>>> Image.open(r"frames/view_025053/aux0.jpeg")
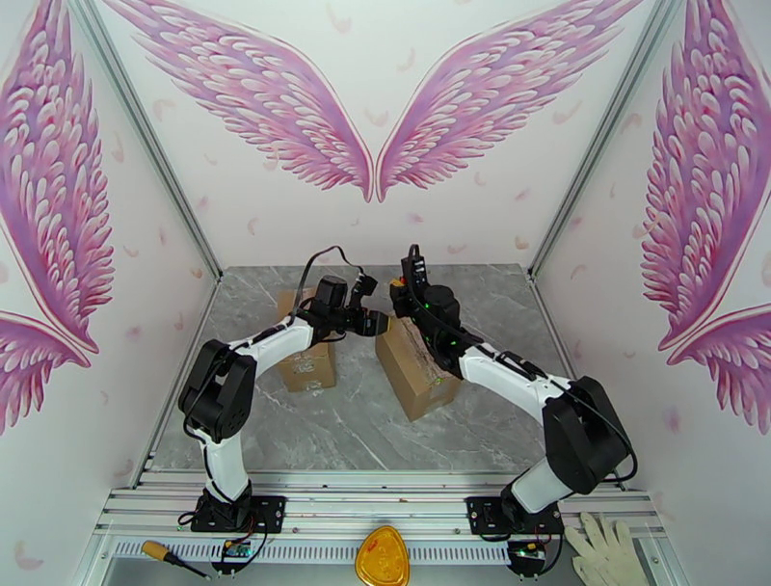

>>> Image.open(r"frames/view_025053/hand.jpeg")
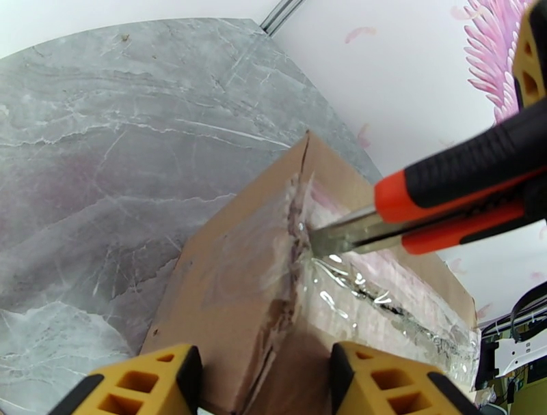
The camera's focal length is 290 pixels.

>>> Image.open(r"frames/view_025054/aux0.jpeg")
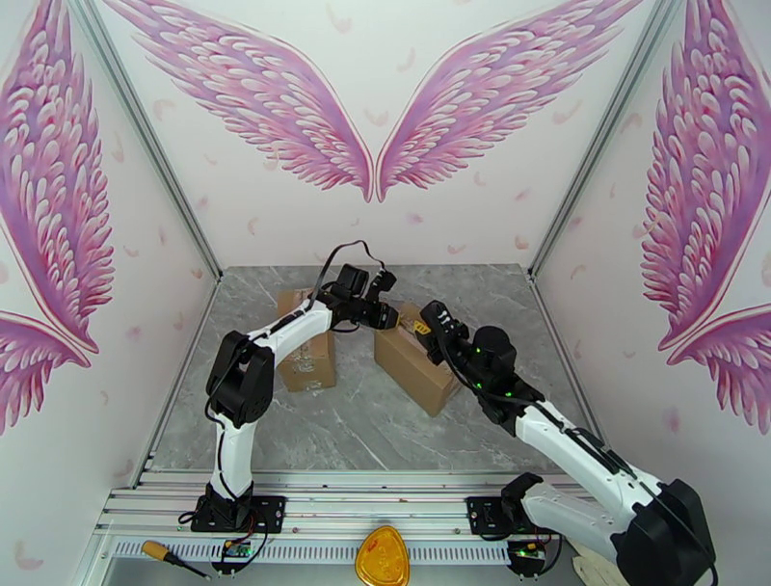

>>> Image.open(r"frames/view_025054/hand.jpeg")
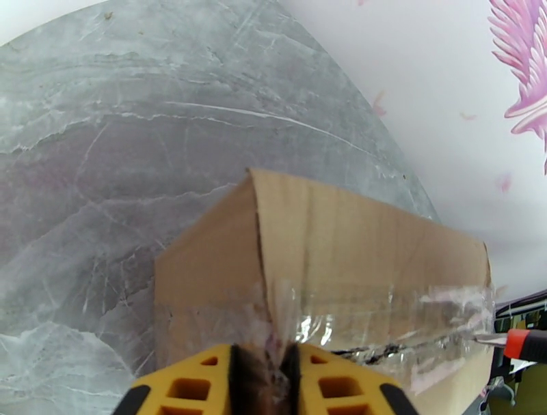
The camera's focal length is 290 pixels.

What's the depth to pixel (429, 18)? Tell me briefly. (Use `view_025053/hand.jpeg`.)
It's about 0.399 m away.
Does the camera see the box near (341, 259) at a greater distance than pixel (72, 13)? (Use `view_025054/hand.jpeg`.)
nope
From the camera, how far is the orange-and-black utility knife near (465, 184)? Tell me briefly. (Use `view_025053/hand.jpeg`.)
Close to 0.053 m.
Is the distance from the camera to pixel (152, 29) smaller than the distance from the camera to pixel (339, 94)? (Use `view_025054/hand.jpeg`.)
yep
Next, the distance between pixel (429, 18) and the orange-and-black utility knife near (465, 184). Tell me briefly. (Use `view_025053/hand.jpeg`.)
Roughly 0.596 m.
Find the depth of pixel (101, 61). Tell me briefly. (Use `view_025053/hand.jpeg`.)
That's 0.264 m.
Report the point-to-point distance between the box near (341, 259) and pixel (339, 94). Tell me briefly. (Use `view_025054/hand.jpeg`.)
It comes to 0.405 m.
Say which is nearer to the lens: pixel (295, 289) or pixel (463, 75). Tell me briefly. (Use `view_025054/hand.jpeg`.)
Pixel (295, 289), it seems.
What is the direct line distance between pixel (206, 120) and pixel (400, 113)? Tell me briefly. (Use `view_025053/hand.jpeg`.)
About 0.430 m.
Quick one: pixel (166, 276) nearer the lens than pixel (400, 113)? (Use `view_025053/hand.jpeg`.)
yep
